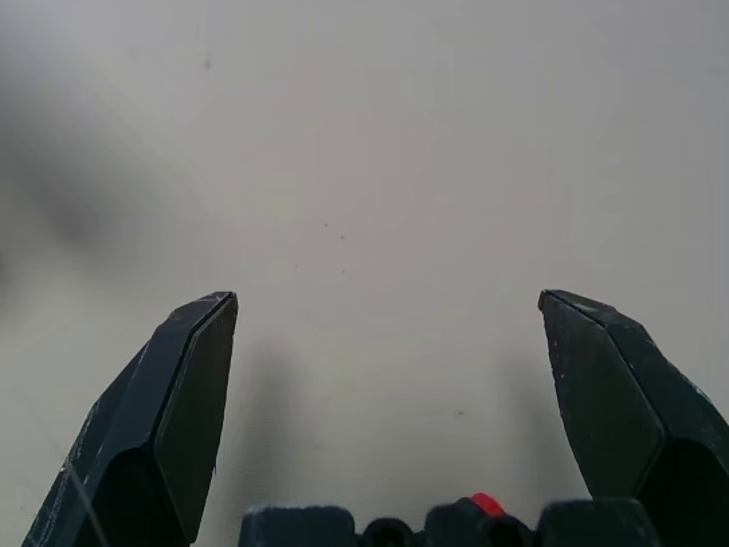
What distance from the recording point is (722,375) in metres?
0.176

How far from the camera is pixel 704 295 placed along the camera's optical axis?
0.621 ft

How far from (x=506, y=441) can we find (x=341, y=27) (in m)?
0.165

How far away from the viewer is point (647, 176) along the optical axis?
0.210 meters

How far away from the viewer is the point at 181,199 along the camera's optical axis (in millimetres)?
163

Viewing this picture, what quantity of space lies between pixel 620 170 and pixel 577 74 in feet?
0.164

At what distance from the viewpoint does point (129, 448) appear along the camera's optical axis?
0.240 ft

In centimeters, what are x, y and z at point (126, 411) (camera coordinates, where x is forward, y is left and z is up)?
(7.9, 3.6, -2.1)

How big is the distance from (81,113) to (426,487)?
0.513 feet

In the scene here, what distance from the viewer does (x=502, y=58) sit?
0.223 meters

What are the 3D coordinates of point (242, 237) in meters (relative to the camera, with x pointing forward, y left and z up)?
(0.161, 0.037, 0.011)

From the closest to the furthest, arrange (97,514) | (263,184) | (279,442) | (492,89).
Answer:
(97,514) → (279,442) → (263,184) → (492,89)

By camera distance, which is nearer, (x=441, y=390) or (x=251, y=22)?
(x=441, y=390)

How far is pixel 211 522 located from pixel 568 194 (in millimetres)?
160

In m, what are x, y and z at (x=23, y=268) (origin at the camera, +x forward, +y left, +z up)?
(0.143, 0.095, 0.001)

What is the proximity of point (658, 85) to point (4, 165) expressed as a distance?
0.846 ft

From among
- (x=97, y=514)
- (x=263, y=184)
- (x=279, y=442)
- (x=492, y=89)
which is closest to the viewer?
(x=97, y=514)

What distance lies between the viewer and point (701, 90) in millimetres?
243

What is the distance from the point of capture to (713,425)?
78 mm

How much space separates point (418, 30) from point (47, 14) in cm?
13.9

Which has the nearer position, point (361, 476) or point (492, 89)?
point (361, 476)

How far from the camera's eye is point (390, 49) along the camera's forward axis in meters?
0.211
